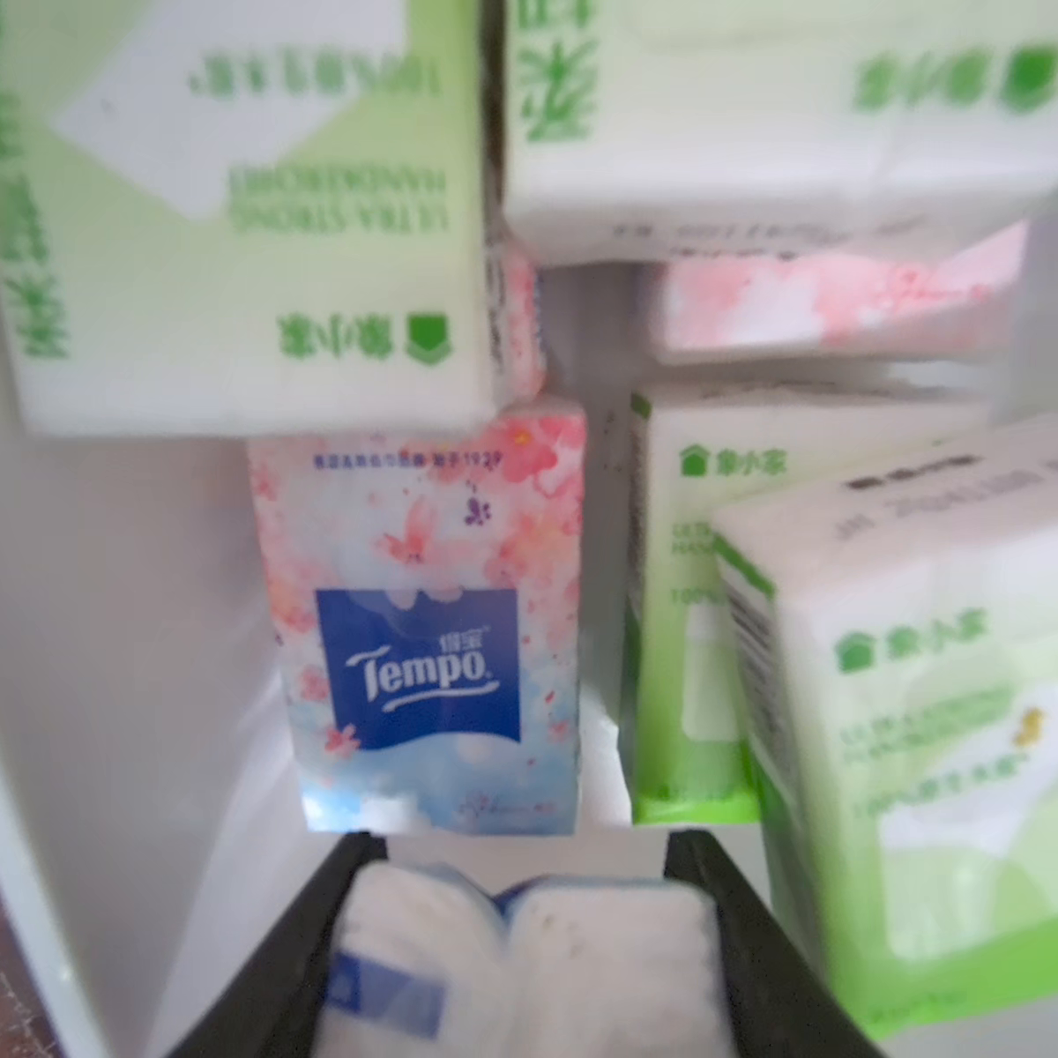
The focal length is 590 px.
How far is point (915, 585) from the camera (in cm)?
6.3
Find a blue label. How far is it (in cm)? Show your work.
Position in the image: (426, 663)
Edges: (328, 670), (517, 664)
Apparent size = √((517 - 328)² + (670 - 664)²) = 189 px
Physical size ≈ 3.2 cm
Depth = focal length × physical size / apparent size = 590 × 3.2 / 189 = 10.0 cm
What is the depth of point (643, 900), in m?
0.072
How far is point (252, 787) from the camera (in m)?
0.124
